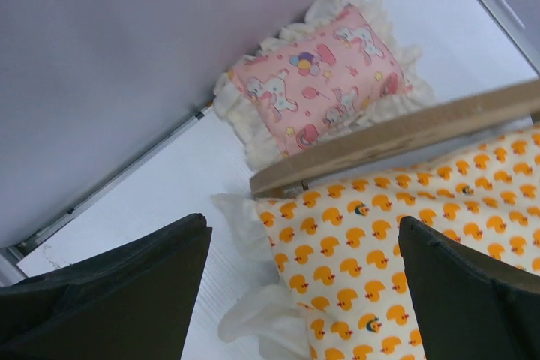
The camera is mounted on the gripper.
Distance from the fingertips to the cushion at (334,67): 11.5 in.
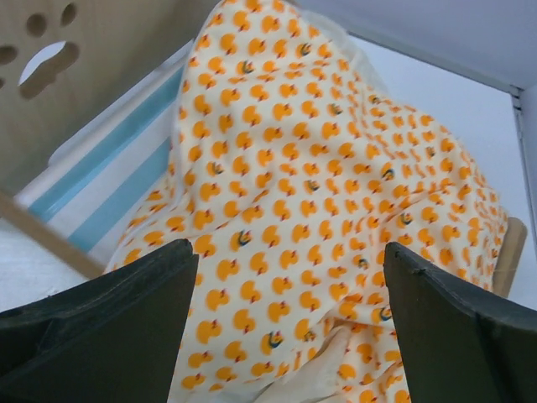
Distance from the fingertips to the headboard at (12,121): 9.0 in.
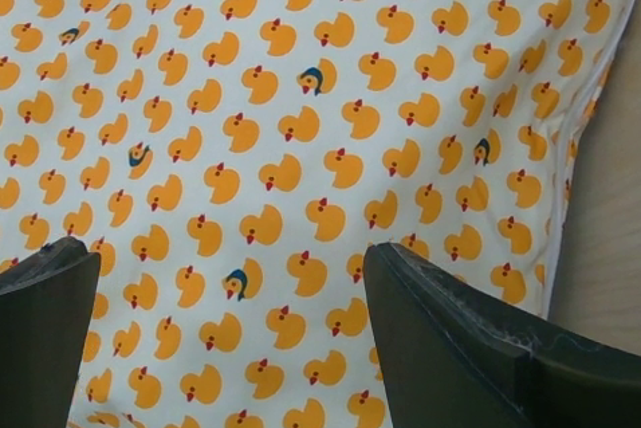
Distance from the fingertips to the cushion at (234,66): 4.6 in.
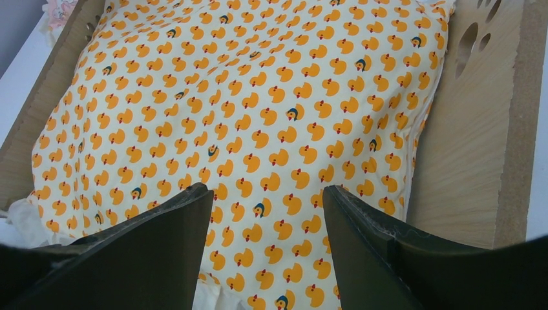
Distance from the fingertips to the cushion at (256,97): 5.0 in.
